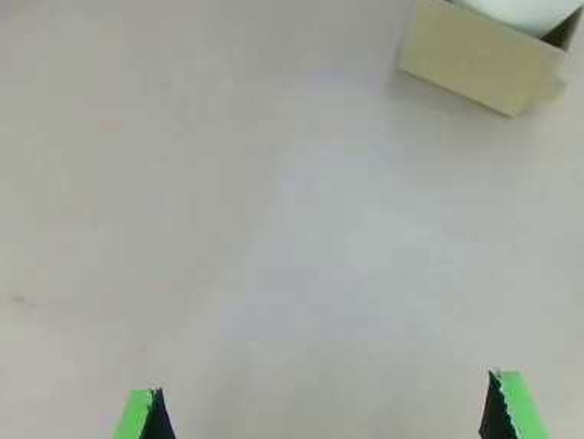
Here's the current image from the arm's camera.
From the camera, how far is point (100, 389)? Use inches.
Around 12.5 inches.
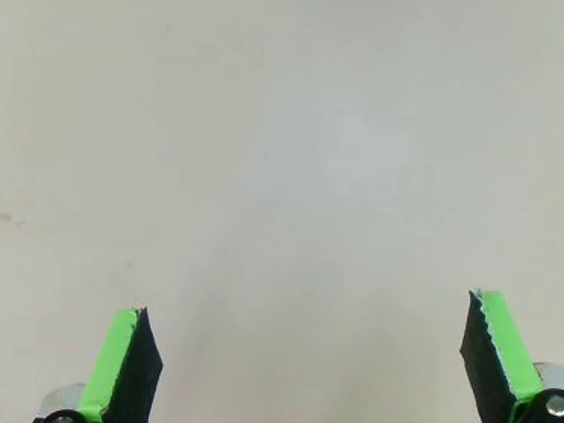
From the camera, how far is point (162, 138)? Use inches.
Around 13.1 inches.
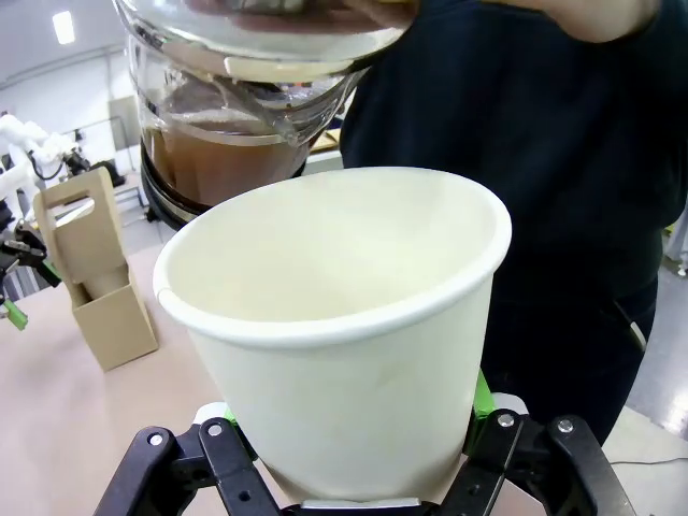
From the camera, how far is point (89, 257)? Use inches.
Around 17.4 inches.
